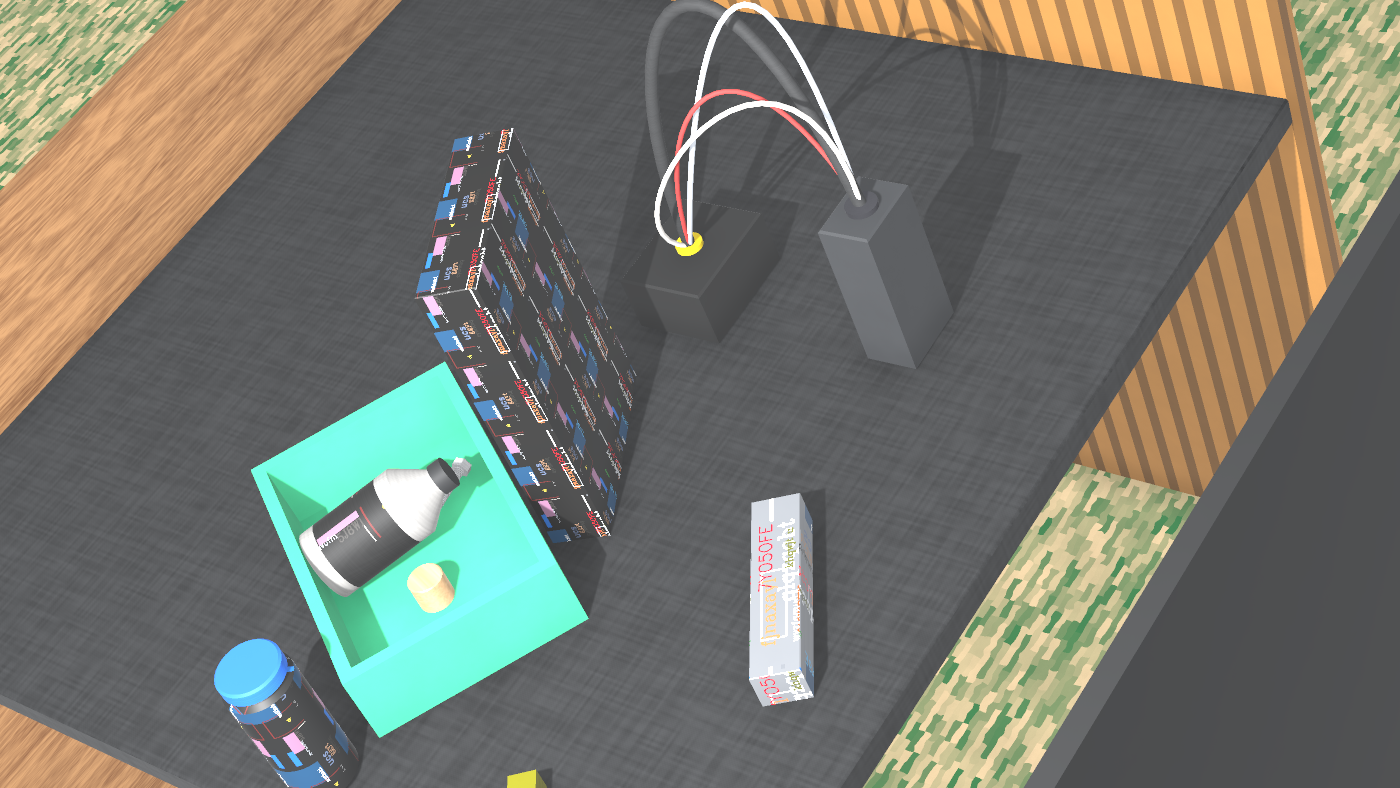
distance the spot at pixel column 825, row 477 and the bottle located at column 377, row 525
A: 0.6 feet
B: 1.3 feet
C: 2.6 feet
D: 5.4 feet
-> B: 1.3 feet
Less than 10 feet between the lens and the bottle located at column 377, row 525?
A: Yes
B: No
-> A: Yes
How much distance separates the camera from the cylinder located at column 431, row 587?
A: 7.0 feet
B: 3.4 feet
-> A: 7.0 feet
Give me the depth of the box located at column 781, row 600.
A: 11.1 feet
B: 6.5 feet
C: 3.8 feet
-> B: 6.5 feet
